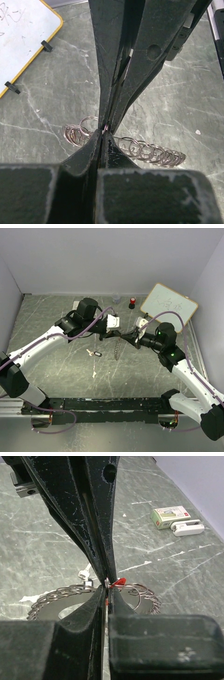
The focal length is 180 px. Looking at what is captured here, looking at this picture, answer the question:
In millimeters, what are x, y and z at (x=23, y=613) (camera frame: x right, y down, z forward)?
(-177, 91, 371)

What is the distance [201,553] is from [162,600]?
21.2 cm

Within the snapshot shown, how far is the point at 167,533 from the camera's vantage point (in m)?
0.558

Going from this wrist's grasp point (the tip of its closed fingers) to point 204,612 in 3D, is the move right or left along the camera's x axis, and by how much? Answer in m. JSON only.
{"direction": "right", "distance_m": 0.223}

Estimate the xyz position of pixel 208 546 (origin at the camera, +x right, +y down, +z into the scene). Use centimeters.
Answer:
(29.7, -6.5, 55.6)

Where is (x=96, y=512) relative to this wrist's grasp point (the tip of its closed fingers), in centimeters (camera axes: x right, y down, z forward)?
(-0.9, -4.9, -4.1)

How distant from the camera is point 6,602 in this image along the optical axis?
14.83 inches

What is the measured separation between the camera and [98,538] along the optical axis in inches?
4.77

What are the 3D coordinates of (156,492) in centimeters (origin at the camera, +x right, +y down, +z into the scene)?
(16.1, -27.7, 66.2)

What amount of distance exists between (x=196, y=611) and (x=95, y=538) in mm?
399

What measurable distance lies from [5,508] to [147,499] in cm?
44.1

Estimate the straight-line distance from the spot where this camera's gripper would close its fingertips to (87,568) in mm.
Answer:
305

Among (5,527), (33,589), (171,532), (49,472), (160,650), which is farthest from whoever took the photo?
(171,532)

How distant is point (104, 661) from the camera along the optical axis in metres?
0.062

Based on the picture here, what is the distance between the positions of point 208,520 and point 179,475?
0.737 ft

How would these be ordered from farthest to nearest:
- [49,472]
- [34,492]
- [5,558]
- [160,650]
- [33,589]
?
[5,558], [33,589], [34,492], [49,472], [160,650]

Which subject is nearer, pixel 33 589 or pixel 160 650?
pixel 160 650

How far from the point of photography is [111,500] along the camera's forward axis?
0.352 ft

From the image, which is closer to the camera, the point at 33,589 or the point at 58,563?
the point at 33,589

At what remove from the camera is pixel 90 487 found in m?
0.099

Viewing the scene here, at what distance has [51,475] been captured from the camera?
0.089 metres

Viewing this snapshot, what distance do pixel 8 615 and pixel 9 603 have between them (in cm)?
2.4

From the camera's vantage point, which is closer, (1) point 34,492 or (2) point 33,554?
(1) point 34,492

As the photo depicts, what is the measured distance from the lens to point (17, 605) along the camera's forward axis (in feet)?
1.236

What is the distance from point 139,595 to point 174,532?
0.432 metres

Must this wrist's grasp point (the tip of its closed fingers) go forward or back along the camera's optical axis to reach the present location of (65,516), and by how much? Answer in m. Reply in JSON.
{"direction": "back", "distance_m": 0.045}

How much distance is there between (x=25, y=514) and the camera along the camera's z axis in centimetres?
50.8
